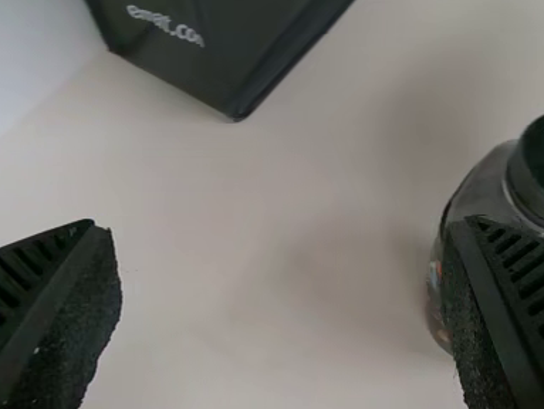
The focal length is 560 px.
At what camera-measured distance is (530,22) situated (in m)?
0.404

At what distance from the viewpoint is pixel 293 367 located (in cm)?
31.0

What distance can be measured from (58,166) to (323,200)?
181mm

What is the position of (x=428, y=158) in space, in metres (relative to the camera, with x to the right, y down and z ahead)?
(0.104, -0.031, 0.359)

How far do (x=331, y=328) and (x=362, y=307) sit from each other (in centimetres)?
2.2

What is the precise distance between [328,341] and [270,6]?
21.0 cm

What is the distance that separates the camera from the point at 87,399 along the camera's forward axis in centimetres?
31.4

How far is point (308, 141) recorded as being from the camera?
0.375 meters

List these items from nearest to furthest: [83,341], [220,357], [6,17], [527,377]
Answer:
[527,377] → [83,341] → [220,357] → [6,17]

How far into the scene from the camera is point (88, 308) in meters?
0.109

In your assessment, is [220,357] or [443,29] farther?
[443,29]

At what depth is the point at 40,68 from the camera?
0.399 metres

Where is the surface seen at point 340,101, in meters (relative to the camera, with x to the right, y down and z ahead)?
(0.048, -0.073, 0.387)

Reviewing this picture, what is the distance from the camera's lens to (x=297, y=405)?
300 millimetres

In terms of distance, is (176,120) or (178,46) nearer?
(178,46)

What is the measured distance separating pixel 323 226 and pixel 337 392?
0.324 feet

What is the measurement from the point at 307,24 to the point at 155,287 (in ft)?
0.693

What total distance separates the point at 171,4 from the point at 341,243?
0.577 ft

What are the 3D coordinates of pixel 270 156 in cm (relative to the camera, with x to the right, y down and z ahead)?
(0.0, -3.2, 37.2)

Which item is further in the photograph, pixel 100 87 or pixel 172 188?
pixel 100 87

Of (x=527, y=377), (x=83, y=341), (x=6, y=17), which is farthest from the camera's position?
(x=6, y=17)

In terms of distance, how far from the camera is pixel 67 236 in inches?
4.54

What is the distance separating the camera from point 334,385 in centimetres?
30.3
